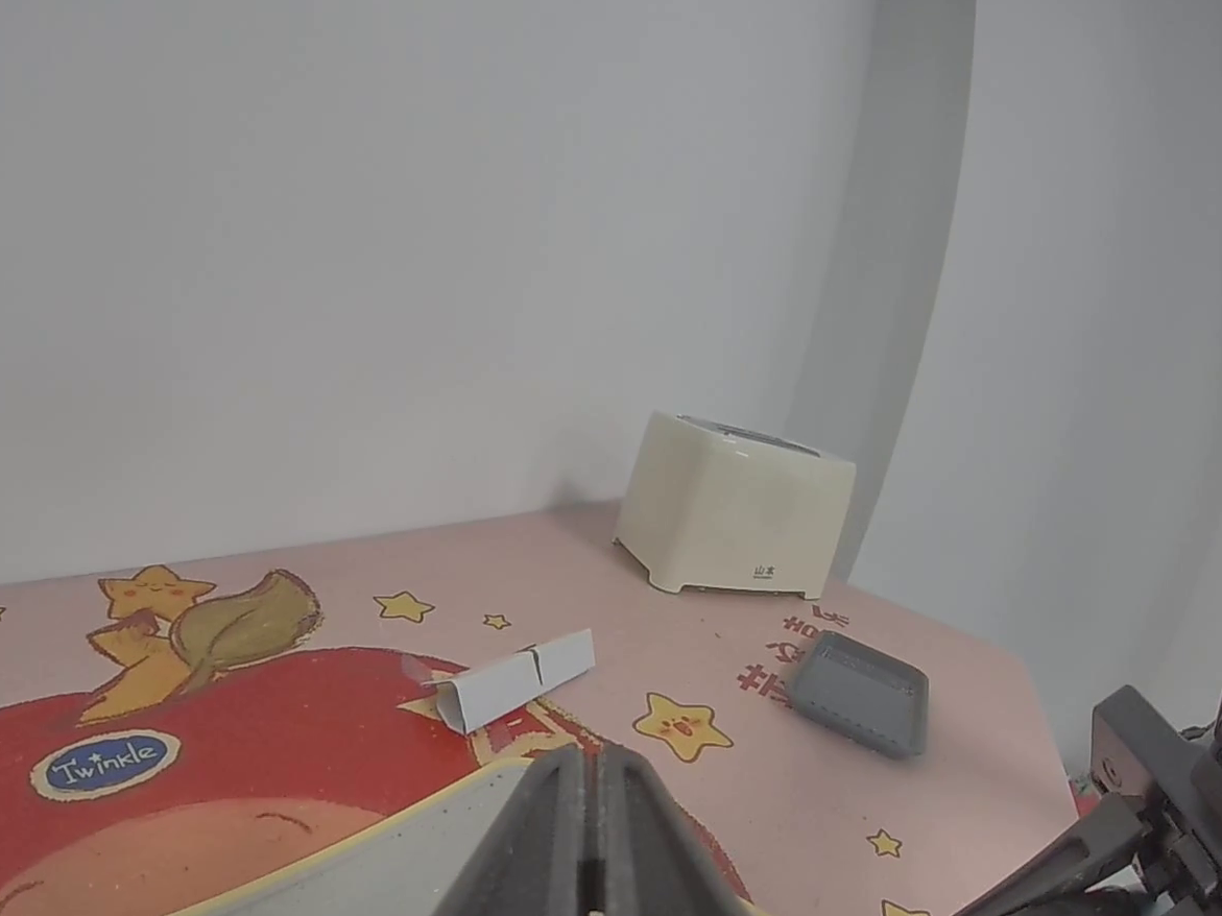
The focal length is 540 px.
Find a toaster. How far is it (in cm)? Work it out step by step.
Position in the image: (722, 510)
Edges: (714, 588), (753, 430)
Size in pixels = √((753 - 714)² + (588 - 430)²) = 163 px
Actual size ≈ 15.6 cm
Depth = focal length · actual size / size in pixels = 540 · 15.6 / 163 = 51.7 cm
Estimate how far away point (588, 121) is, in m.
0.503
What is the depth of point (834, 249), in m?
0.926
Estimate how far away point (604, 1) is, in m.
0.450
